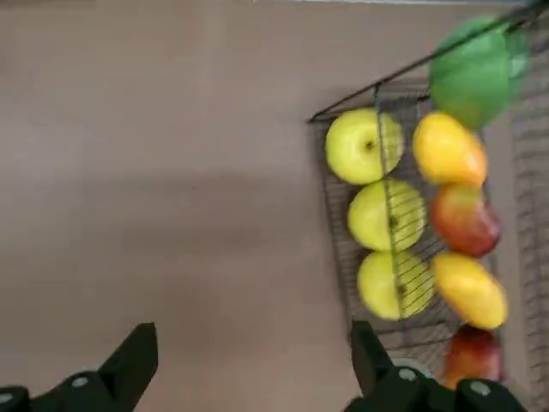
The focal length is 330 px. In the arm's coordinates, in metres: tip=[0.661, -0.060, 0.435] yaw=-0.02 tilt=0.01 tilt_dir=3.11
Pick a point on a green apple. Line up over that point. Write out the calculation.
Green apple: at (371, 222)
Spot straight below the gripper: (275, 210)
Offset right in the picture: about 0.142 m
Offset up in the picture: about -0.008 m
Picture right, in the arm's axes = (cos(yaw), sin(yaw)) = (cos(-0.02), sin(-0.02)) = (1.000, -0.020)
Picture up, in the arm's axes = (-sin(yaw), cos(yaw)) = (0.020, 1.000)
Move = offset right * picture right + offset up * picture up = 0.142 * (1.000, -0.020) + (-0.008) * (0.020, 1.000) = (0.142, -0.011) m
Target = tip + move = (0.661, -0.060) + (0.142, -0.011) = (0.803, -0.071) m
Distance to move = sqrt(0.142^2 + (-0.011)^2) = 0.142 m
Lined up before the move (within 0.02 m)? 0.142 >= 0.02, so no
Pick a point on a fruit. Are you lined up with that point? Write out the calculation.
Fruit: at (353, 145)
Spot straight below the gripper: (275, 210)
Offset right in the picture: about 0.114 m
Offset up in the picture: about 0.103 m
Picture right, in the arm's axes = (cos(yaw), sin(yaw)) = (cos(-0.02), sin(-0.02)) = (1.000, -0.020)
Picture up, in the arm's axes = (-sin(yaw), cos(yaw)) = (0.020, 1.000)
Move = offset right * picture right + offset up * picture up = 0.114 * (1.000, -0.020) + 0.103 * (0.020, 1.000) = (0.116, 0.101) m
Target = tip + move = (0.661, -0.060) + (0.116, 0.101) = (0.777, 0.041) m
Distance to move = sqrt(0.116^2 + 0.101^2) = 0.154 m
Lined up (within 0.02 m)? 0.154 >= 0.02, so no
